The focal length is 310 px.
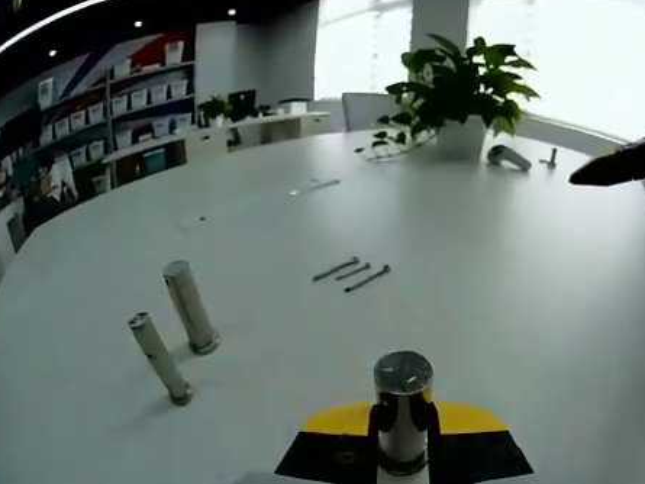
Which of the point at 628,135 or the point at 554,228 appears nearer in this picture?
the point at 554,228

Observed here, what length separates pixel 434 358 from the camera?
0.582 ft

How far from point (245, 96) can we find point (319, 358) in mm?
3902

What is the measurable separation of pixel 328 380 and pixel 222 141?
2.907 m

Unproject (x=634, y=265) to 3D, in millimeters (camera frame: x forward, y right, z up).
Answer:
(234, 386, -21)

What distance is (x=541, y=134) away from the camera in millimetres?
1742

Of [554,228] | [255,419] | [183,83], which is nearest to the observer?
[255,419]

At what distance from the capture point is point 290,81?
4524mm

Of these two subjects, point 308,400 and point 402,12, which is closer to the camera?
point 308,400

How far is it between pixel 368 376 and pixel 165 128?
5.377 m

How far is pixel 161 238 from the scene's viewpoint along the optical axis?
39.4cm

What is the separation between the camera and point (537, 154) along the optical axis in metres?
0.915

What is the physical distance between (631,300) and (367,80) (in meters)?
3.651

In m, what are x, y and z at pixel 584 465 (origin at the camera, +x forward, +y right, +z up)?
(0.082, 0.129, -0.119)

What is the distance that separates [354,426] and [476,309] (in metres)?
0.174

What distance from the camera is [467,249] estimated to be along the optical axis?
300mm

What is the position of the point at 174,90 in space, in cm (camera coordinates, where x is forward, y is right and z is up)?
(419.1, -257.4, 246.1)

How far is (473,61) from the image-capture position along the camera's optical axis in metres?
0.647

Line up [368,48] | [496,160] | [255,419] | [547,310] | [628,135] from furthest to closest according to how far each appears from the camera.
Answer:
[368,48] → [628,135] → [496,160] → [547,310] → [255,419]

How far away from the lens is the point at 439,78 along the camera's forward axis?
684mm

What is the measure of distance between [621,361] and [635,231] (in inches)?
15.59

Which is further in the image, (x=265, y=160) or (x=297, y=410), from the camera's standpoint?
(x=265, y=160)

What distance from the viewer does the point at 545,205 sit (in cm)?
42.7
